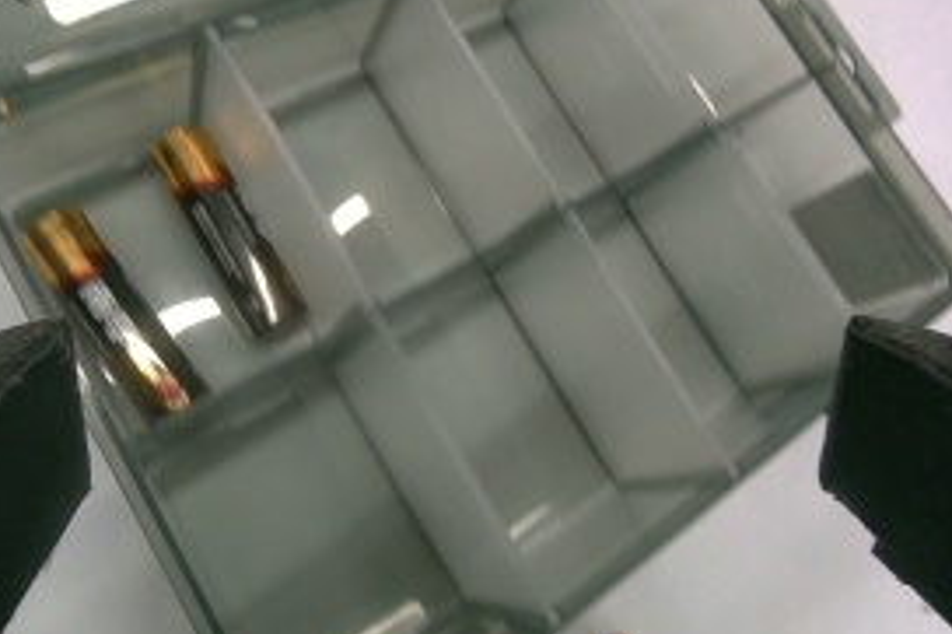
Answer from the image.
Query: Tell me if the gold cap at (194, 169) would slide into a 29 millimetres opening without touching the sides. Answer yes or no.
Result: Yes.
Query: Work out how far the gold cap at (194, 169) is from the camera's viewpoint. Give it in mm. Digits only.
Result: 164
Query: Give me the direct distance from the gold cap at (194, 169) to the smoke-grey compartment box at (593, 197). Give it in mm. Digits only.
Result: 102
